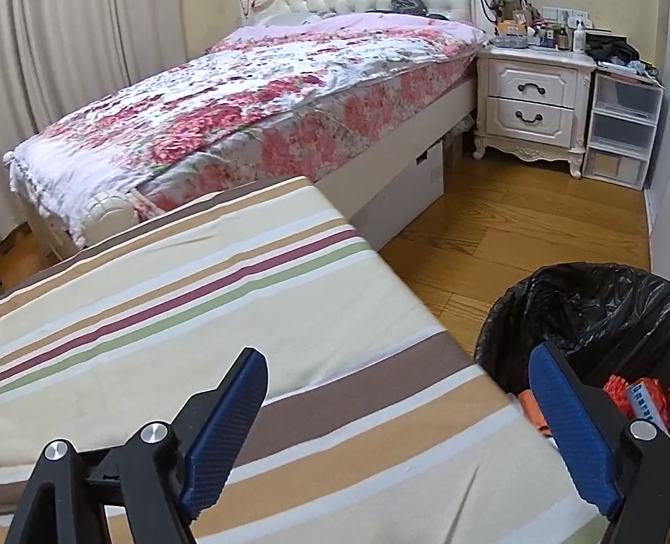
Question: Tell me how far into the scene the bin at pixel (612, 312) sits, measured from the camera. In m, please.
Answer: 0.310

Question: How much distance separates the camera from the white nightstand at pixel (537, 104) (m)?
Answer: 1.407

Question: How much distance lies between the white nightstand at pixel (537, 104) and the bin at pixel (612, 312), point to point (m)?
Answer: 1.469

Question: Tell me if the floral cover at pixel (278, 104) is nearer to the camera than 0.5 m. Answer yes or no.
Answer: no

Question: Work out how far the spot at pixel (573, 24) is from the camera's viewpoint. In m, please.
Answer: 1.354

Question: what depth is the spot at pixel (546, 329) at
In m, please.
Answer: 0.328

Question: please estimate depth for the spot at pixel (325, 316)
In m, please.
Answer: 0.249

